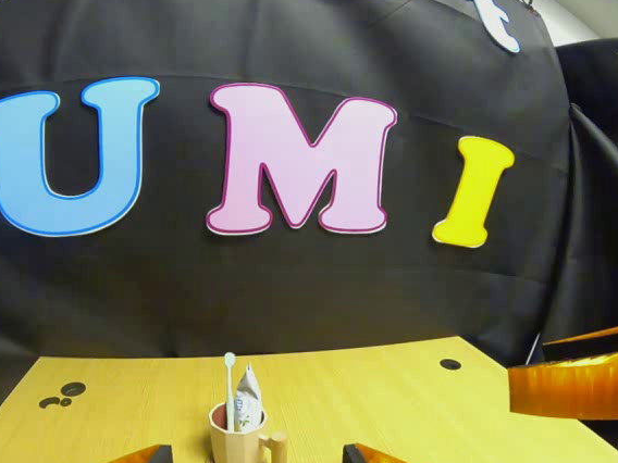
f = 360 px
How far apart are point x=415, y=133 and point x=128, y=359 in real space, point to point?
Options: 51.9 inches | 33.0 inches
33.0 inches
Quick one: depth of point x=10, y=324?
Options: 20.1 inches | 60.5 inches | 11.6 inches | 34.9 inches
20.1 inches
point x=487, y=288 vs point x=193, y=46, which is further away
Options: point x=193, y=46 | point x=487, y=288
point x=487, y=288
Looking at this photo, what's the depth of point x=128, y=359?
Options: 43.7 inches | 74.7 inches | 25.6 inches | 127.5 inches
25.6 inches
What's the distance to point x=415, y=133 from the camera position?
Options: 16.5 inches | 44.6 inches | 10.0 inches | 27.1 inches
27.1 inches
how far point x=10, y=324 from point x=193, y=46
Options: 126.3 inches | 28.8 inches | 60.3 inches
28.8 inches
